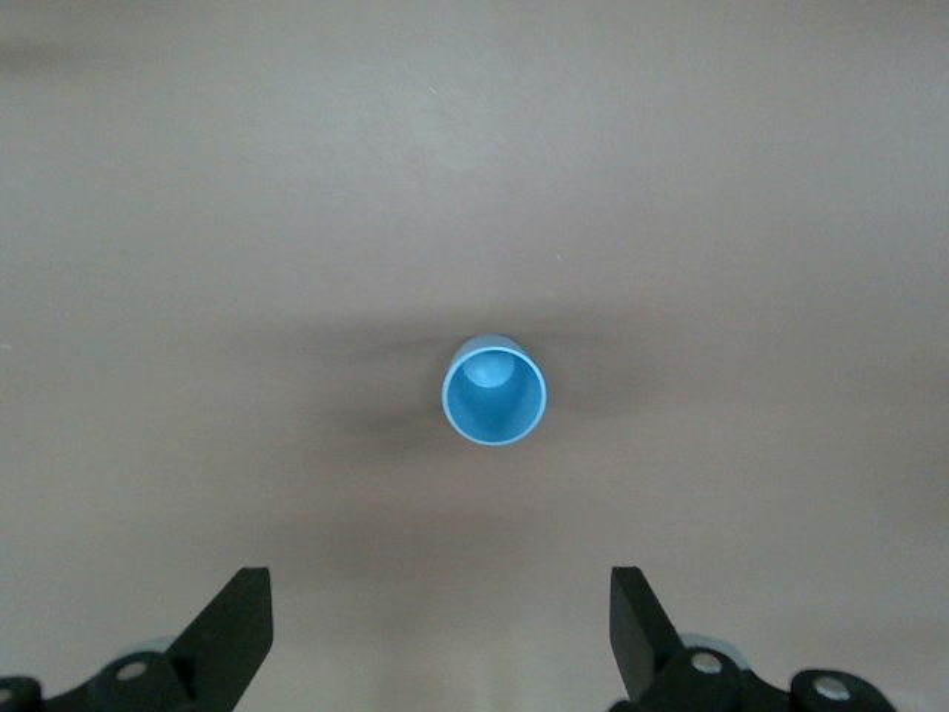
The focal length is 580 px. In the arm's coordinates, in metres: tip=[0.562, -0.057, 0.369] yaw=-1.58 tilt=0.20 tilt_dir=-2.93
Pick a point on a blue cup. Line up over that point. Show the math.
Blue cup: at (493, 389)
Where the gripper would land: (449, 318)
Gap right in the image ≈ 0.039 m
Gap up in the image ≈ -0.067 m
Image right, in the arm's axes = (cos(yaw), sin(yaw)) = (cos(-1.58), sin(-1.58)) = (-0.009, -1.000)
Image up, in the arm's axes = (-sin(yaw), cos(yaw)) = (1.000, -0.009)
Move = gap right × image right + gap up × image up = 0.039 × (-0.009, -1.000) + (-0.067) × (1.000, -0.009) = (-0.067, -0.038) m
Target = tip + move = (0.562, -0.057) + (-0.067, -0.038) = (0.495, -0.095) m
Length of the move = √((-0.067)² + (-0.038)²) = 0.077 m
Lined up already (within 0.02 m)? 0.077 ≥ 0.02, so no
